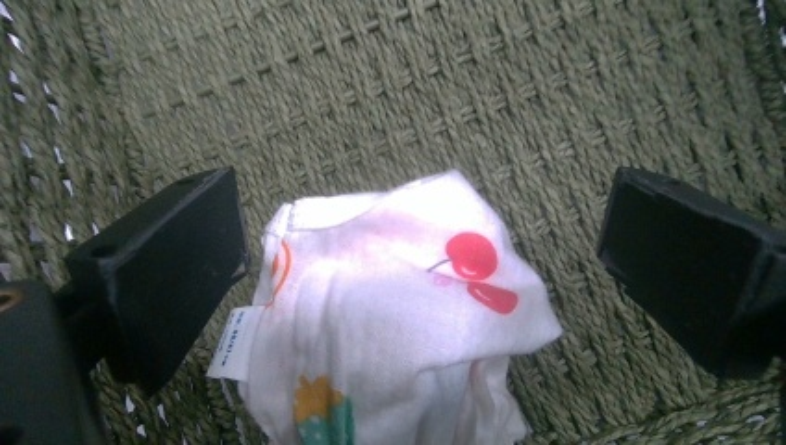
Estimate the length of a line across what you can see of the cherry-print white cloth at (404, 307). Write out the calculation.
Actual size ≈ 8.2 cm
Endpoints: (264, 307), (549, 307)
Apparent size = 549 - 264 = 285 px
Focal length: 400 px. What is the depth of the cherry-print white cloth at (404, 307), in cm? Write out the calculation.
Depth = focal length · actual size / apparent size = 400 · 8.2 / 285 = 11.5 cm
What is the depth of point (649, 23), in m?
0.15
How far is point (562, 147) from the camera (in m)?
0.16
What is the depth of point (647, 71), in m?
0.16
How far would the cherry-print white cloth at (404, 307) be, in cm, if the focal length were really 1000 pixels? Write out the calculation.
Depth = focal length · actual size / apparent size = 1000 · 8.2 / 285 = 28.8 cm
